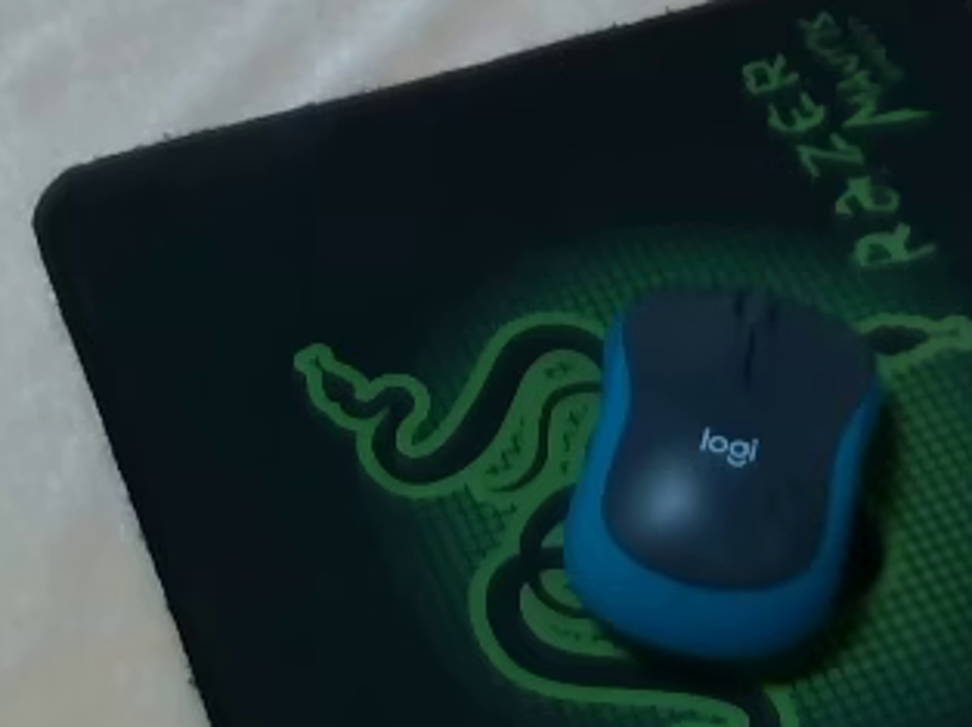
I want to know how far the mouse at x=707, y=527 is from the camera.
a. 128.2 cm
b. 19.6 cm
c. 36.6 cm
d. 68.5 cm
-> c
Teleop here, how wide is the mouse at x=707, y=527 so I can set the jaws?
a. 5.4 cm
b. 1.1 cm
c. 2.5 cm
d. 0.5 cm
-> a
